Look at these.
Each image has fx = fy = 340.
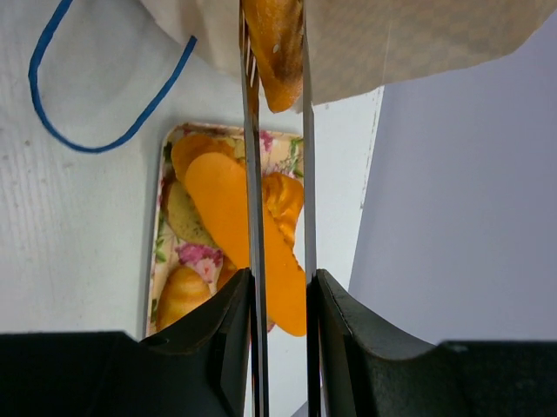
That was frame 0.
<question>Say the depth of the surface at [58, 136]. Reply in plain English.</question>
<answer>The camera is 24.2 cm from the surface at [58, 136].</answer>
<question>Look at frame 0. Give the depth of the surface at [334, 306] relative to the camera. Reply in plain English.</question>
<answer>The surface at [334, 306] sits about 9.4 cm away.</answer>
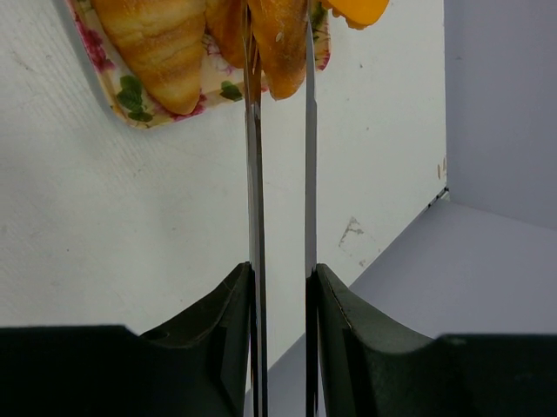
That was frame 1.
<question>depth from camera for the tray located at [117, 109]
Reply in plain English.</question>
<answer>The tray located at [117, 109] sits about 21.9 cm away.</answer>
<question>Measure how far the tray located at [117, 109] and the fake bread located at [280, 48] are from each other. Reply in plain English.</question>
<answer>I get 12.2 cm.</answer>
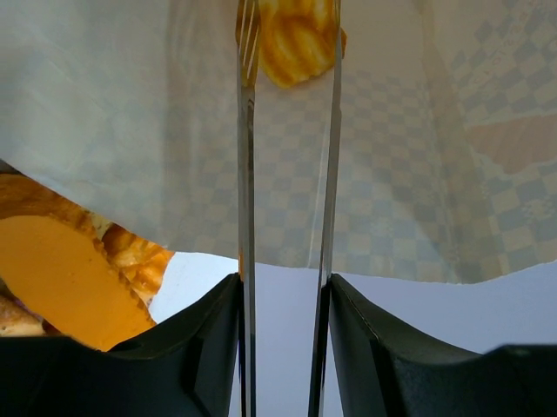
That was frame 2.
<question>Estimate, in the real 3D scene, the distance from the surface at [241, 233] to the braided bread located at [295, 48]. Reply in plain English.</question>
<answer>They're about 13.4 cm apart.</answer>
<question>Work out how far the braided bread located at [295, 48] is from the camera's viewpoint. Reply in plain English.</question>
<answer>Around 23.2 cm.</answer>
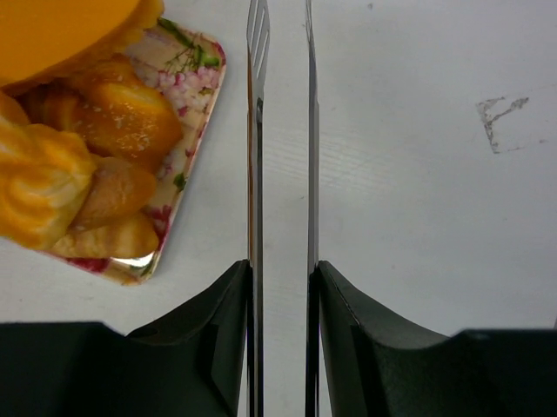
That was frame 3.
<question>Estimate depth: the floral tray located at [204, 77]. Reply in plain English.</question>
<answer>About 27.4 cm.</answer>
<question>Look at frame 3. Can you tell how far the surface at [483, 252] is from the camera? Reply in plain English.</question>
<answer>Depth: 27.9 cm.</answer>
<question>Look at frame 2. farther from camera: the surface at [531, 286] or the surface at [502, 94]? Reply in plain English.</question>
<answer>The surface at [531, 286].</answer>
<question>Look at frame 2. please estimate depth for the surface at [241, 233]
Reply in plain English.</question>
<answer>Estimated at 19.3 cm.</answer>
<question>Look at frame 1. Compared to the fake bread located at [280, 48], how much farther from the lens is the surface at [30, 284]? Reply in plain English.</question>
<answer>Around 6.9 cm, I think.</answer>
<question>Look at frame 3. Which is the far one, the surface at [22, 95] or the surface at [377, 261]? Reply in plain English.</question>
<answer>the surface at [377, 261]</answer>
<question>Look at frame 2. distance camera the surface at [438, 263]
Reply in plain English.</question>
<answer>Close to 16.9 cm.</answer>
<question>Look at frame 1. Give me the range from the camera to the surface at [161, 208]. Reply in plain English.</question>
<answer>27.6 cm.</answer>
